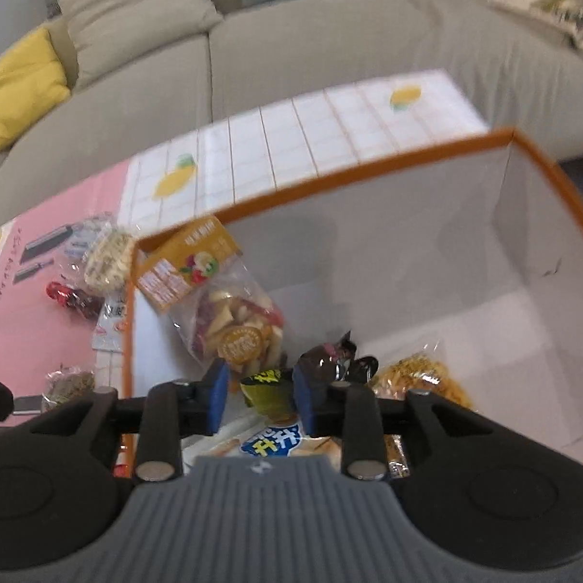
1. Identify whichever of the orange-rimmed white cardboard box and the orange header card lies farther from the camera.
The orange-rimmed white cardboard box.
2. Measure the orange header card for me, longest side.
Roughly 68 mm at its longest.
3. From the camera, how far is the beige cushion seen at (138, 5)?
About 716 mm.
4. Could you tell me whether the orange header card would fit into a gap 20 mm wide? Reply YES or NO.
NO
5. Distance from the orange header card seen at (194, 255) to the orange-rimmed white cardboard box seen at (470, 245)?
Estimated: 231 mm.
